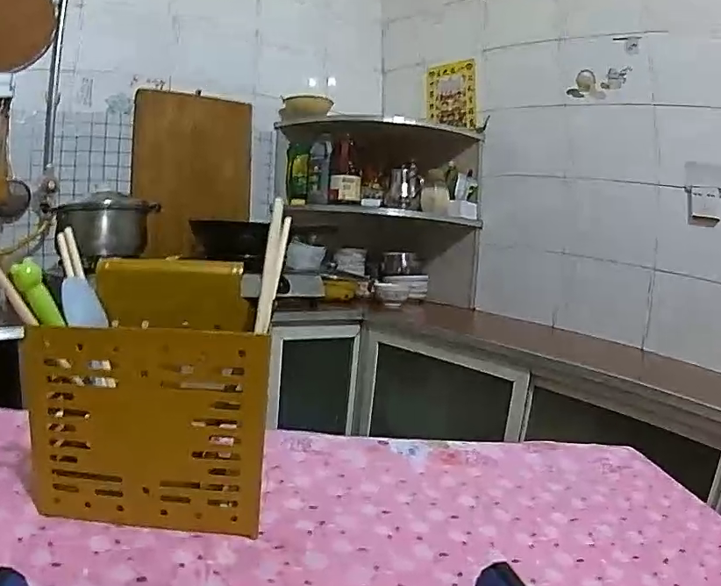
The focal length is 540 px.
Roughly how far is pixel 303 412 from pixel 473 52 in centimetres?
148.0

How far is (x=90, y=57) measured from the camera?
1477 mm

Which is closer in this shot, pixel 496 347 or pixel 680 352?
pixel 496 347

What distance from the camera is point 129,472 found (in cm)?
29.5

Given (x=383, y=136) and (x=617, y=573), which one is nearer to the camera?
(x=617, y=573)

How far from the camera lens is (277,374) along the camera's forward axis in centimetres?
136.2

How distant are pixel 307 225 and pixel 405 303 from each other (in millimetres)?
475

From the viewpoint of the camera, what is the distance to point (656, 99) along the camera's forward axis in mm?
1403

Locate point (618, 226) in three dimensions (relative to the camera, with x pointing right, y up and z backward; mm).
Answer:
(798, 235, -1529)

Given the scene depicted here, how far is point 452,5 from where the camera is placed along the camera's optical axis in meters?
1.97

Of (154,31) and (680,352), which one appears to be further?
(154,31)

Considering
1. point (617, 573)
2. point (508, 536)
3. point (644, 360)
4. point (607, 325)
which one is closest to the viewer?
point (617, 573)

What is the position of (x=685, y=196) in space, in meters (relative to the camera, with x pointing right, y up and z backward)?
(0.952, 0.325, -1.358)

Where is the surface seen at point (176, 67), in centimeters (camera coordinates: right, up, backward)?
(-57.8, 80.4, -167.6)

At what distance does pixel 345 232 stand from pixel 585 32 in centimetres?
118.5

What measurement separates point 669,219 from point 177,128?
154.8 centimetres

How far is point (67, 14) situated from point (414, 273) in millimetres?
1522

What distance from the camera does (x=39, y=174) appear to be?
1399 mm

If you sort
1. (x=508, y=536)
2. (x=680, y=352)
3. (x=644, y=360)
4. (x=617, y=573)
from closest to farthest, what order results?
(x=617, y=573), (x=508, y=536), (x=644, y=360), (x=680, y=352)

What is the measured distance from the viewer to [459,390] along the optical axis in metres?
1.28

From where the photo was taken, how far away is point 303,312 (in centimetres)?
139.4

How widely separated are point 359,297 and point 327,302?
0.23m

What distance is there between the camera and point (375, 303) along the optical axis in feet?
5.75
